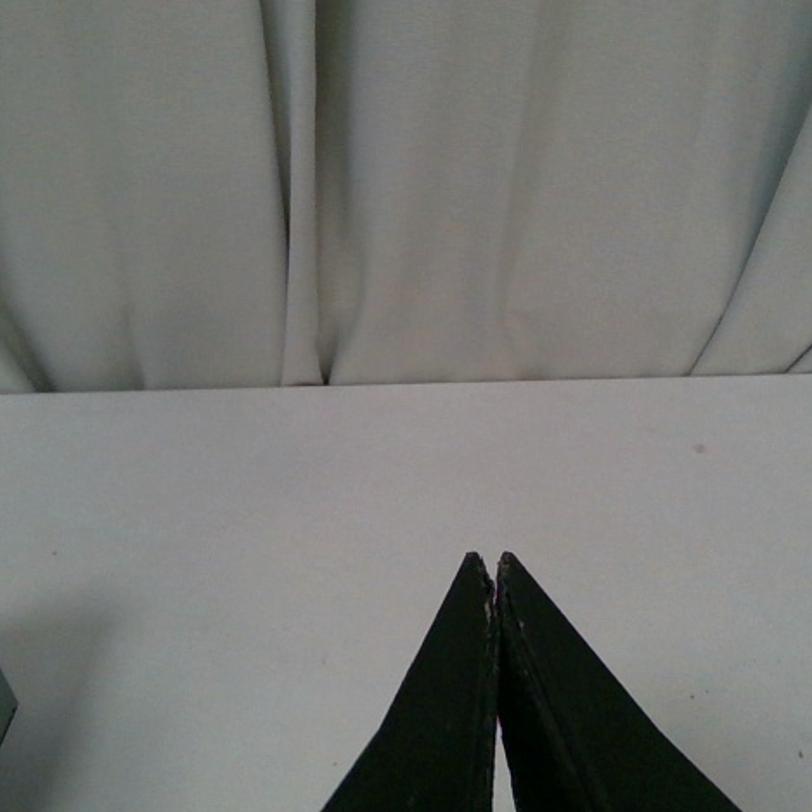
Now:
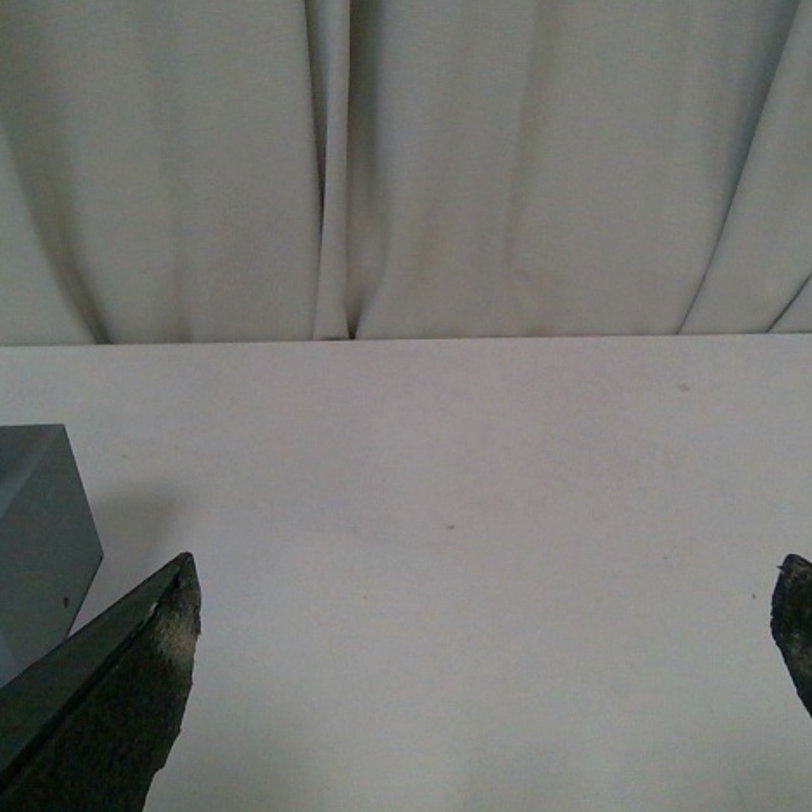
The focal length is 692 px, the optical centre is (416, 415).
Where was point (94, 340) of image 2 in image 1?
[32, 387]
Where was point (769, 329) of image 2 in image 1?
[789, 369]
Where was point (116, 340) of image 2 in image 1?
[58, 387]
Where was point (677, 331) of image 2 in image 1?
[688, 373]
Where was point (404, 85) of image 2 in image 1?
[380, 106]
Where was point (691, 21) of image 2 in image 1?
[720, 32]
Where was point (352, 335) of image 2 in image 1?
[325, 380]
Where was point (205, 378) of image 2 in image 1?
[155, 438]
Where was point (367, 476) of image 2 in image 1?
[340, 578]
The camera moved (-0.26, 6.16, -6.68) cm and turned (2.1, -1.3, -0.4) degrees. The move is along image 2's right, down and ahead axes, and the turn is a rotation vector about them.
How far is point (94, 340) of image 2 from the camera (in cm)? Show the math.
Match in image 1: (32, 387)
Lens distortion: small
With the camera's turn undone = (32, 387) rotated by (-2.1, 1.3, 0.4) degrees = (53, 410)
Disparity in y = 410 - 340 = 70 px
Pixels from centre = 410 - 415 = -5 px
Depth = (focal length * move down - pixels from centre * move ahead) / disparity = (692 * 6.16 - (-5) * (-6.68)) / 70 = (4262.72 - 33.4) / 70 = 4229.32 / 70 = 60.4 cm
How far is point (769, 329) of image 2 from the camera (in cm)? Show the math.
Match in image 1: (789, 369)
Lens distortion: small
With the camera's turn undone = (789, 369) rotated by (-2.1, 1.3, 0.4) degrees = (809, 397)
Disparity in y = 397 - 329 = 68 px
Pixels from centre = 397 - 415 = -18 px
Depth = (focal length * move down - pixels from centre * move ahead) / disparity = (692 * 6.16 - (-18) * (-6.68)) / 68 = (4262.72 - 120.24) / 68 = 4142.48 / 68 = 60.9 cm
